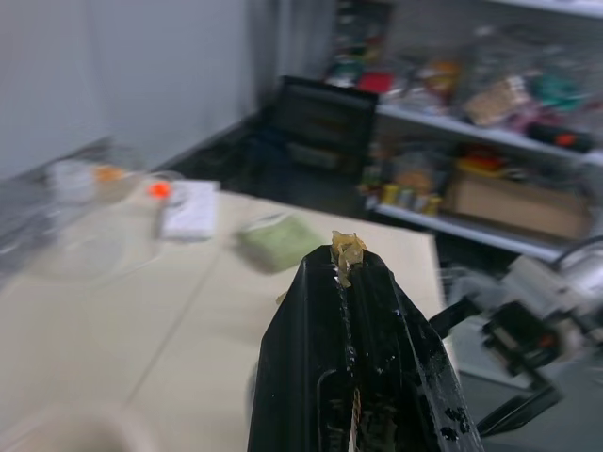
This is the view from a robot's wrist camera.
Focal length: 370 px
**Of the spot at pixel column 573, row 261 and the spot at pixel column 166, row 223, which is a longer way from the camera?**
The spot at pixel column 166, row 223.

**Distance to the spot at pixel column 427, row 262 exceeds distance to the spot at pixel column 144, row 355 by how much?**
0.255 meters.

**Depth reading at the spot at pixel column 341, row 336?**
0.067 meters.

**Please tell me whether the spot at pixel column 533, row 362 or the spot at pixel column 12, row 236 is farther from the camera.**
The spot at pixel column 12, row 236.

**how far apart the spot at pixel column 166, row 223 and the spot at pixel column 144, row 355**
0.264 meters.

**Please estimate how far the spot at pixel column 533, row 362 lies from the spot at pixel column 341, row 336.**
0.277 meters.

